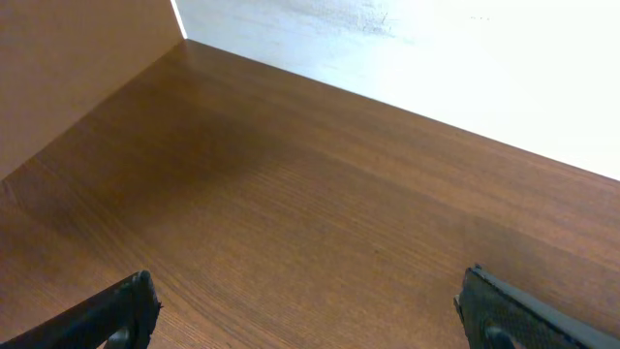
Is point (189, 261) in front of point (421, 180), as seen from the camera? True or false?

true

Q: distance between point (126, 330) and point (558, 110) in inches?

My estimate is 20.5 inches.

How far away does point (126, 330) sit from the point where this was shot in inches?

It's about 3.2 inches away.

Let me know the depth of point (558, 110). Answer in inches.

Maybe 16.3 inches.

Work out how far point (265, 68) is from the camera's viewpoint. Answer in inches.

Around 23.9 inches.

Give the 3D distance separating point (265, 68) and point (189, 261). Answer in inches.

It comes to 15.3 inches.

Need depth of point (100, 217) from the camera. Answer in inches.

16.7 inches, roughly.

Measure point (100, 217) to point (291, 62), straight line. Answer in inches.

Best guess: 15.7 inches.

